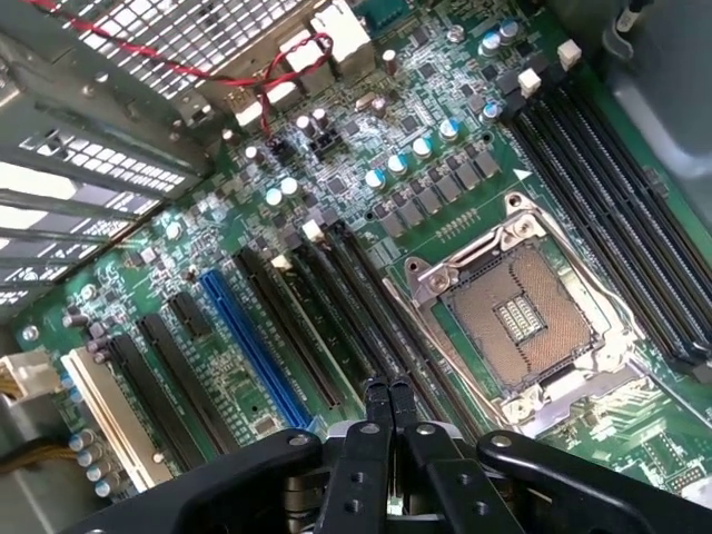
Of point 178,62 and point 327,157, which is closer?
point 178,62

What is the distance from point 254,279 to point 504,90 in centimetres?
14.7

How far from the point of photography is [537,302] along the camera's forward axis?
203 mm

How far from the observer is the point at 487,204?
0.207 m

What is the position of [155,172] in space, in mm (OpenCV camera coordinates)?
(-87, -43, 190)

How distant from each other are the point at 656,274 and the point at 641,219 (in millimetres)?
26

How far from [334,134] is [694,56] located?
141 mm

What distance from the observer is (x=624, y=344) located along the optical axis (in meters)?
0.198

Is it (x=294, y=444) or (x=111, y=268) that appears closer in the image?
(x=294, y=444)

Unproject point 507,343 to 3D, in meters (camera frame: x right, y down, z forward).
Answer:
(0.071, 0.033, 0.204)

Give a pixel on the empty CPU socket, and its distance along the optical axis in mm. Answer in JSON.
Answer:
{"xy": [523, 317], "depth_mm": 205}

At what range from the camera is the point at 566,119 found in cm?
19.7

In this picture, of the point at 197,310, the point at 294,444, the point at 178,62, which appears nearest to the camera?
the point at 294,444

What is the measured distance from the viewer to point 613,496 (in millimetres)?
79

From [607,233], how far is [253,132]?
17.5cm

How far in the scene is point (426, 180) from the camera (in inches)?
8.24

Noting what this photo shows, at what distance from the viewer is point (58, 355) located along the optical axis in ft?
0.768

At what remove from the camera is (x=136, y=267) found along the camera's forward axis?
0.229m
